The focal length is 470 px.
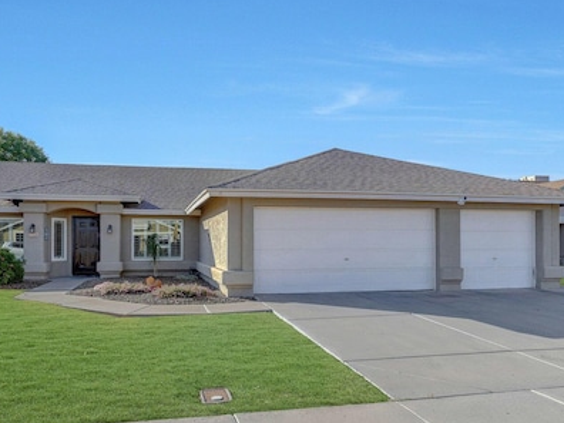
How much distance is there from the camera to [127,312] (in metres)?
9.45

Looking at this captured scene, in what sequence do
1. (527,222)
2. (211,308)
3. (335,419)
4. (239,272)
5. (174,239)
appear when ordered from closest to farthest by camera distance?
(335,419)
(211,308)
(239,272)
(527,222)
(174,239)

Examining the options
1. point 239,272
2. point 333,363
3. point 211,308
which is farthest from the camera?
point 239,272

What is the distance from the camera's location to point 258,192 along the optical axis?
1231cm

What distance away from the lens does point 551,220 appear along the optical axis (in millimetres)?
15214

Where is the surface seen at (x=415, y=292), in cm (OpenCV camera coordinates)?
(377, 235, 1366)

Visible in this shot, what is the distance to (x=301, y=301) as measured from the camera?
1173 centimetres

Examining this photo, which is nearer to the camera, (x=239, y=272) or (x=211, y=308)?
(x=211, y=308)

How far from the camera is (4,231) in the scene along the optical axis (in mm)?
17081

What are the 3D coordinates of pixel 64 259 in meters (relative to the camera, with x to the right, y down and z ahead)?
(-8.32, 1.87, 17.51)

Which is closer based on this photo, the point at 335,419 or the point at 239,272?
the point at 335,419

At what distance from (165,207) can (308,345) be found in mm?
12774

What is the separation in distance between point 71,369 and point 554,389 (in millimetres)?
5648

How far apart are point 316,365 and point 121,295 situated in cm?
752

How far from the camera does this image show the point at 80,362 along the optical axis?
5.90 metres

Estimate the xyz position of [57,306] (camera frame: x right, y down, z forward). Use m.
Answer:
(-5.17, 2.21, 10.47)

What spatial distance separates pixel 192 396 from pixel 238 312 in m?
5.20

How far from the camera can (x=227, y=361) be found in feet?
20.0

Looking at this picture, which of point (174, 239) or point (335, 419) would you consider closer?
point (335, 419)

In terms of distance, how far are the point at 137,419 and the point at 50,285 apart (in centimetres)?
1209

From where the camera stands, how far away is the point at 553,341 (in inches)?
309

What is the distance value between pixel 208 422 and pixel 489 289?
12.4 metres

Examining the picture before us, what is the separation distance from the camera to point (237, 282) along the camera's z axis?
39.9 ft
